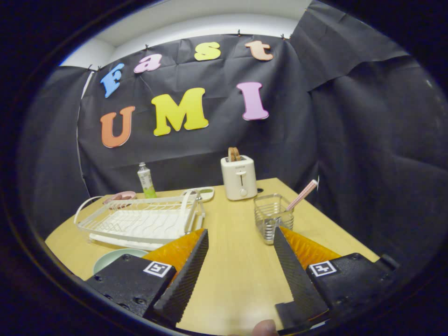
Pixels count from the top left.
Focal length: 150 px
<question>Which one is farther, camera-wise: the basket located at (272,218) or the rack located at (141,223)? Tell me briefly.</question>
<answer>The rack is farther.</answer>
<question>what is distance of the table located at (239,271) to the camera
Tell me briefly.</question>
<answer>Estimated at 205 mm.</answer>
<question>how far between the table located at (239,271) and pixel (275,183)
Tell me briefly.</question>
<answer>Straight line: 585 mm.</answer>
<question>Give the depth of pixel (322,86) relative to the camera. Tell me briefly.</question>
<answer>Roughly 628 mm.</answer>
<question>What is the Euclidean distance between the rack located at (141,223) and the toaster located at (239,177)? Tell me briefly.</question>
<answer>The distance is about 409 mm.</answer>
